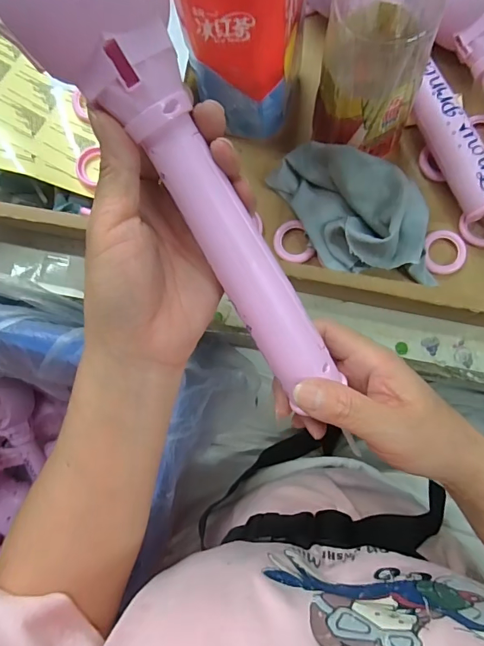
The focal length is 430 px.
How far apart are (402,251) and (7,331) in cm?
33.0

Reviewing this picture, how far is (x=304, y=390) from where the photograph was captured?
23.8 centimetres

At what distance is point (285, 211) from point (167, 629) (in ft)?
1.030

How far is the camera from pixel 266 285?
22.8 centimetres

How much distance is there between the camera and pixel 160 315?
222 millimetres

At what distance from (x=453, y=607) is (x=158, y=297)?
8.92 inches

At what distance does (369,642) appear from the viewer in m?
0.202

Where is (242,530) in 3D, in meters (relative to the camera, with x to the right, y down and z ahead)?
(0.001, 0.177, 0.366)

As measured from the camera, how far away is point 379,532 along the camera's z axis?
34.3 cm

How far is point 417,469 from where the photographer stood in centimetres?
23.7

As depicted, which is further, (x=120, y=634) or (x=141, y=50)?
(x=120, y=634)

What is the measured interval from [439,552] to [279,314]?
28.5cm

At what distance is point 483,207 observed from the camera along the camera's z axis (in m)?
0.335

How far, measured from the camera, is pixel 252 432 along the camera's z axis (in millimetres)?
487

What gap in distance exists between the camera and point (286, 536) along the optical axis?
35.0cm

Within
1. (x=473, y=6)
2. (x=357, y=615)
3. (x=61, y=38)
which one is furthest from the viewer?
(x=473, y=6)

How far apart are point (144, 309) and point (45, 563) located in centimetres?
16.5

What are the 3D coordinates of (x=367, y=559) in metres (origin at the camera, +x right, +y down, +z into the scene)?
(0.089, 0.167, 0.304)

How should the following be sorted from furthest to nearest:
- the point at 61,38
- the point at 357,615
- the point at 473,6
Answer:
1. the point at 473,6
2. the point at 357,615
3. the point at 61,38

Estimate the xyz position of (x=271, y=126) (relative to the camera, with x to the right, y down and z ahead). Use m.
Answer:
(0.025, -0.166, 0.363)

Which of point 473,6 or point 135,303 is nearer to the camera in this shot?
point 135,303

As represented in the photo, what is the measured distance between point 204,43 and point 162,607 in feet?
1.134

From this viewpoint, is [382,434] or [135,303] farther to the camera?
[382,434]
